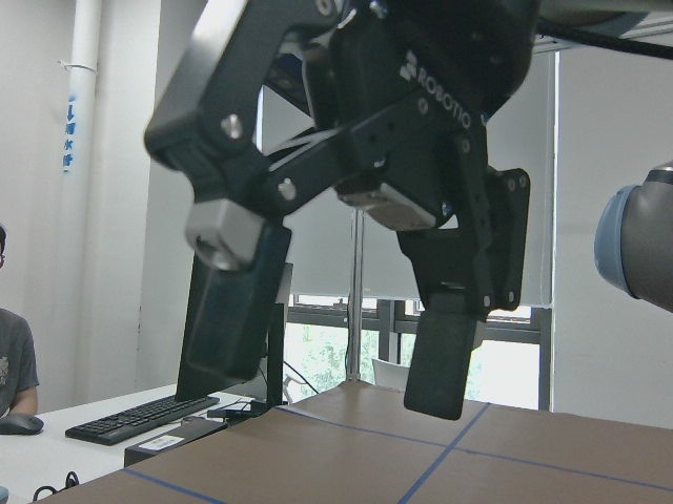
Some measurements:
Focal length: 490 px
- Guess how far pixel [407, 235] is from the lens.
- about 0.201 m
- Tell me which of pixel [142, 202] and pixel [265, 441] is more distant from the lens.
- pixel [142, 202]
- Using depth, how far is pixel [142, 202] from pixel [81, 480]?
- about 1.662 m
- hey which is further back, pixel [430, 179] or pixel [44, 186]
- pixel [44, 186]
